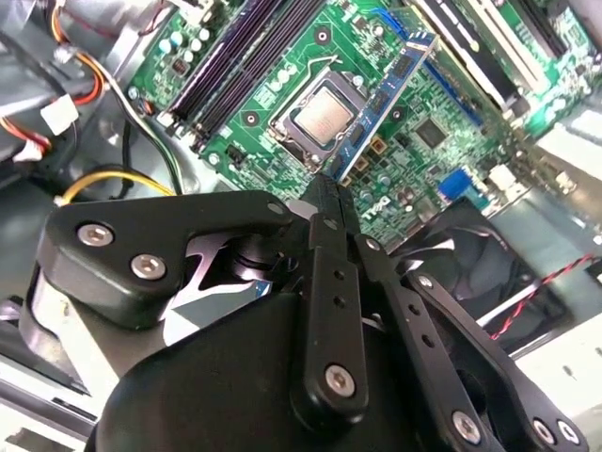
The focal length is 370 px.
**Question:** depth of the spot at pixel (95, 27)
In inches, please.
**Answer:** That's 10.2 in.

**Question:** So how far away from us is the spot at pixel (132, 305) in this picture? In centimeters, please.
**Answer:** It's roughly 7.0 cm from the lens.

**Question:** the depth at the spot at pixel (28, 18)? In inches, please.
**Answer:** It's about 8.3 in away.

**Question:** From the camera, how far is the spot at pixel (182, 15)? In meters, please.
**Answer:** It's roughly 0.219 m from the lens.

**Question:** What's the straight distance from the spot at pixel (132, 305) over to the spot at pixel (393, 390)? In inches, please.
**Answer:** My estimate is 2.2 in.

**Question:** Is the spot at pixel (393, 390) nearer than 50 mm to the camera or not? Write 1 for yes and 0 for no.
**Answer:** 0

